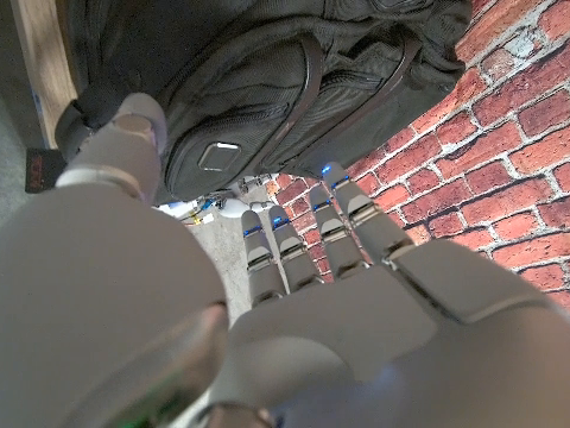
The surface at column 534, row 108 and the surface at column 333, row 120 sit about 0.512 metres from each other.
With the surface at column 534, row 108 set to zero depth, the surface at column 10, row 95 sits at 0.383 metres.
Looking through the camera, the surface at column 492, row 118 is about 0.605 metres away.
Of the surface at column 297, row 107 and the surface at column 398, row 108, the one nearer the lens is the surface at column 297, row 107.
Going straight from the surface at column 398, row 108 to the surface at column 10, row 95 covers 1.248 metres.
